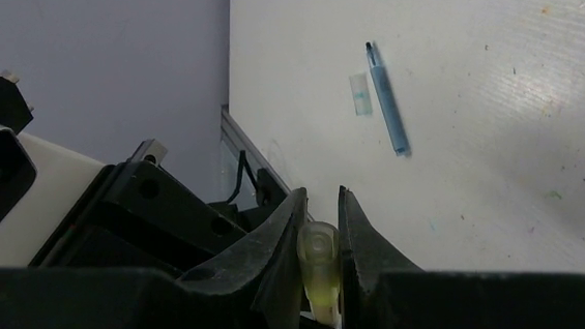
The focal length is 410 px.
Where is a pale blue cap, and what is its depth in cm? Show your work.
Position in the image: (359, 94)
Opposite edges: (357, 74), (365, 115)
Size in pixels = √((365 - 357)² + (115 - 74)²) = 42 px
Physical size ≈ 4.0 cm
Distance = focal length × physical size / size in pixels = 410 × 4.0 / 42 = 39.0 cm
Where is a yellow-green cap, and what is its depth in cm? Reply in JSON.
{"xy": [320, 259], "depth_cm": 11.5}
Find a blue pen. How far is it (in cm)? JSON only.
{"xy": [386, 99], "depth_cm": 35.6}
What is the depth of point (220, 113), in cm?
78.2
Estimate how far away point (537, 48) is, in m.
0.239
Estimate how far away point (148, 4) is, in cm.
62.8
